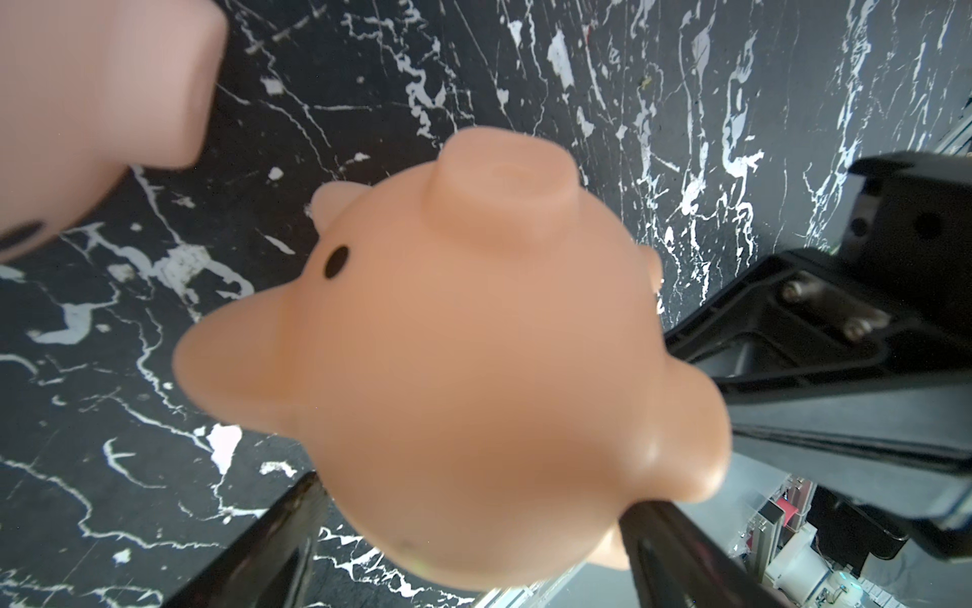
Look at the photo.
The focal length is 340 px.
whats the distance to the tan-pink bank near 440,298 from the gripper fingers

Approx. 2.4 inches.

